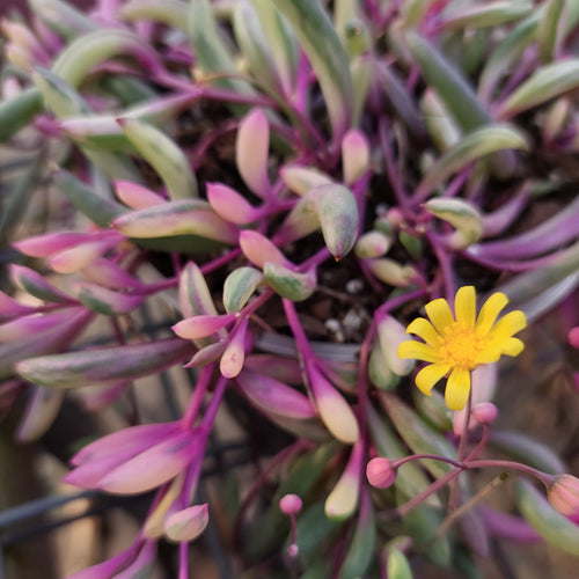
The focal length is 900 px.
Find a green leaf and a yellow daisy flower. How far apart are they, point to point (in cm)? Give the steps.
Green leaf: pixel (104, 364), depth ≈ 13.1 cm
Yellow daisy flower: pixel (461, 342), depth ≈ 11.2 cm
Offset in the image plane ≈ 4.8 cm
Depth offset = 13.1 - 11.2 = 1.9 cm
Distance = sqrt(offset in the image plane^2 + depth offset^2) = sqrt(4.8^2 + 1.9^2) = 5.2 cm
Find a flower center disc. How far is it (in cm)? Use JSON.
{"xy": [461, 345], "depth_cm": 11.2}
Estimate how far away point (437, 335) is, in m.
0.113
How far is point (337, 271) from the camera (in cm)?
15.8
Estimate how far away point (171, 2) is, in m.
0.167
